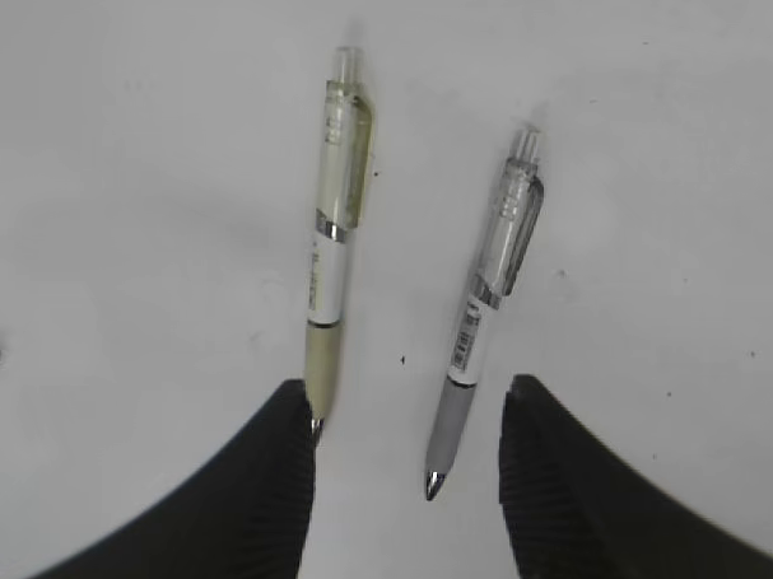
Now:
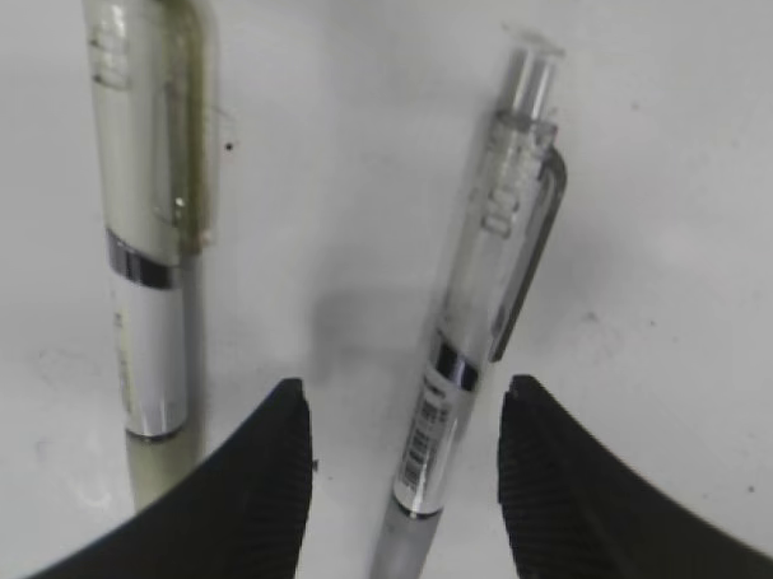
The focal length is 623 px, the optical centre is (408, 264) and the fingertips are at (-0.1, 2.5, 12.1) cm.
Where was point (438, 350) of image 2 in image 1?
[475, 285]
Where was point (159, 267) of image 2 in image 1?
[342, 231]
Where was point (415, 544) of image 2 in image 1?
[461, 405]
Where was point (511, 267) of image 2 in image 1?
[514, 237]
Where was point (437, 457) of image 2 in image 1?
[473, 347]
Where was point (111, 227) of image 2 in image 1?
[320, 208]
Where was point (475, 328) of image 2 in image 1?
[496, 272]
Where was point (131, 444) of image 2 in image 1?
[309, 328]
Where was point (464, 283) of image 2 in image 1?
[491, 246]
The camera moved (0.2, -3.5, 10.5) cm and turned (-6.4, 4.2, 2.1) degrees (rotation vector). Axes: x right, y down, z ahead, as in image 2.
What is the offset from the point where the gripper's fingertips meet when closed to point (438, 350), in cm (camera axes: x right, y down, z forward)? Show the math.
In image 1: (475, 285)
Lens distortion: small
Corrected for the turn = (475, 285) rotated by (6.4, -4.2, -2.1) degrees = (429, 214)
Disparity in y = 214 - 350 = -136 px
Pixels from centre = 214 - 264 = -50 px
Depth = (focal length · move down - pixels from centre · move ahead) / disparity = (623 · (-3.5) - (-50) · 10.5) / (-136) = (-2180.5 - (-525)) / (-136) = -1655.5 / (-136) = 12.2 cm
Right of the camera = (x - centre x) · depth / focal length = (438 - 408) · 12.2 / 623 = 0.6 cm
Down from the camera = (y - centre y) · depth / focal length = (350 - 264) · 12.2 / 623 = 1.7 cm
From the fingertips = (right, down, depth) - fingertips = (0.6, 1.7, 12.2) - (-0.1, 2.5, 12.1) = (0.7, -0.8, 0.1) cm
Between the fingers? yes
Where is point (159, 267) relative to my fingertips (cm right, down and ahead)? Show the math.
In image 1: (342, 231)
Lens distortion: small
Corrected for the turn = (342, 231) rotated by (6.4, -4.2, -2.1) degrees = (292, 163)
Disparity in x = 292 - 159 = 133 px
Pixels from centre = 292 - 408 = -116 px
Depth = (focal length · move right - pixels from centre · move ahead) / disparity = (623 · 0.2 - (-116) · 10.5) / 133 = (124.6 - (-1218)) / 133 = 1342.6 / 133 = 10.1 cm
Right of the camera = (x - centre x) · depth / focal length = (159 - 408) · 10.1 / 623 = -4.0 cm
Down from the camera = (y - centre y) · depth / focal length = (267 - 264) · 10.1 / 623 = 0.0 cm
From the fingertips = (right, down, depth) - fingertips = (-4.0, 0.0, 10.1) - (-0.1, 2.5, 12.1) = (-3.9, -2.5, -2.0) cm
Between the fingers? no
